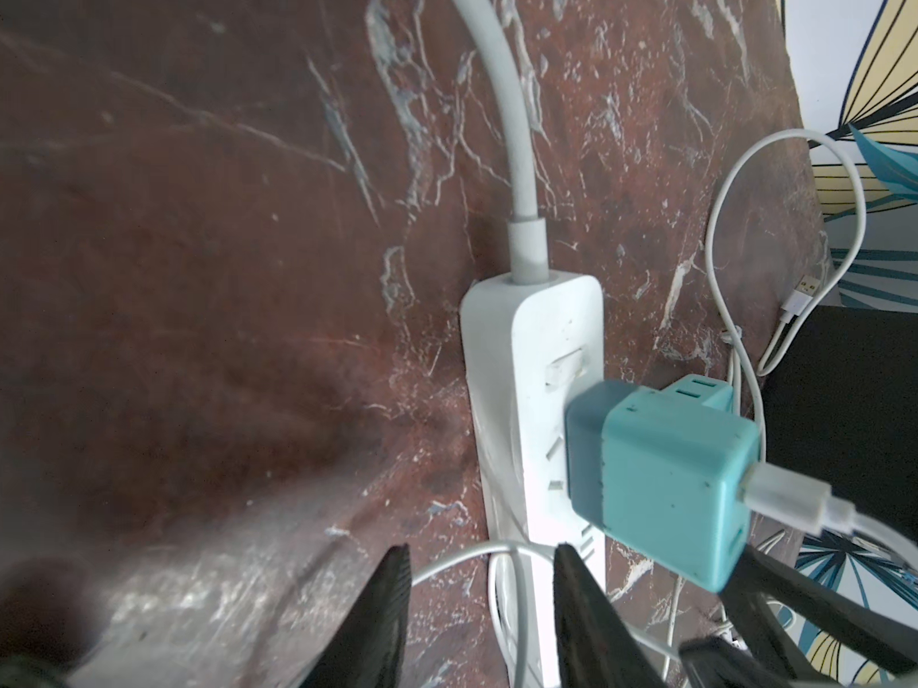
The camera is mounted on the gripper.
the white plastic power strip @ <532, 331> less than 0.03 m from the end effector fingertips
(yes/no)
No

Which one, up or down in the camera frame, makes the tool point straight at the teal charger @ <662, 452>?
up

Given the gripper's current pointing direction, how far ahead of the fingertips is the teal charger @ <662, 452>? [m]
0.014

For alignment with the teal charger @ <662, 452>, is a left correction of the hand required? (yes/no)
No

